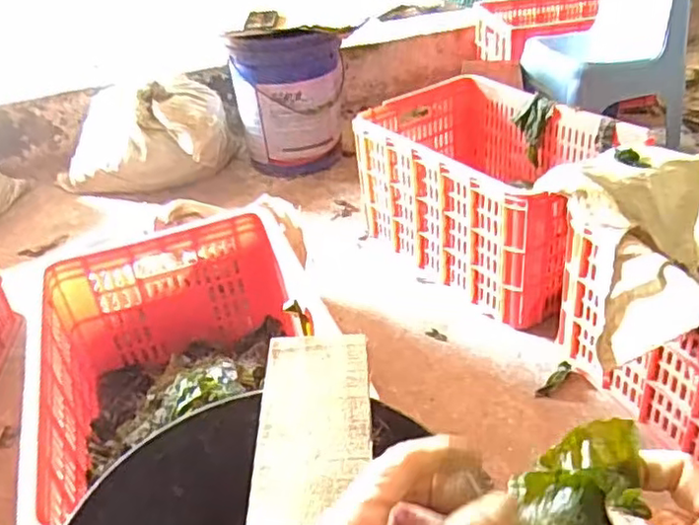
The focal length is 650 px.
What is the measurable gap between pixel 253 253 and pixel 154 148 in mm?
728

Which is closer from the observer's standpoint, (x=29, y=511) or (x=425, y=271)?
(x=29, y=511)

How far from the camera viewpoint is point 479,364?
3.670 feet

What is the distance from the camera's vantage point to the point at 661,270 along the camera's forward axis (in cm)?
82.1

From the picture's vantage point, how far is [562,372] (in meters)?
1.078

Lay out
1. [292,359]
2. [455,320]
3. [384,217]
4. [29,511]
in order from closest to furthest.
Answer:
[292,359] < [29,511] < [455,320] < [384,217]

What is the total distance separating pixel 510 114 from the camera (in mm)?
1402

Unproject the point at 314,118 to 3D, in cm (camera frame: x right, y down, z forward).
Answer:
(-9.0, -37.9, 173.4)

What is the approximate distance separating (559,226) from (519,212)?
84 mm

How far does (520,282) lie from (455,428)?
0.279 metres

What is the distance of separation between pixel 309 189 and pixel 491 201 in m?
0.704

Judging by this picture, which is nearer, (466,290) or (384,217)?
(466,290)

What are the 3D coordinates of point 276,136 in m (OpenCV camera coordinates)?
(-0.188, -0.326, 1.708)

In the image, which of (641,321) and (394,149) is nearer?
(641,321)

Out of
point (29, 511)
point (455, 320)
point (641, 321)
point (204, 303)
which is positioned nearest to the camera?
point (29, 511)

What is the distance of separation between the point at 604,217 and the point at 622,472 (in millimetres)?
686

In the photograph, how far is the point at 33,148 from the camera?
71.48 inches

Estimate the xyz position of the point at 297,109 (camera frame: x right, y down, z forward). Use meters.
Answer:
(-0.133, -0.392, 1.682)

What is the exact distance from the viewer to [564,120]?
1278 millimetres

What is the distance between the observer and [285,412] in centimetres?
51.0

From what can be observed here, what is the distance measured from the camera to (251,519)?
0.440 meters

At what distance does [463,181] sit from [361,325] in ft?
1.075

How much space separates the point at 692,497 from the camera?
0.275 metres
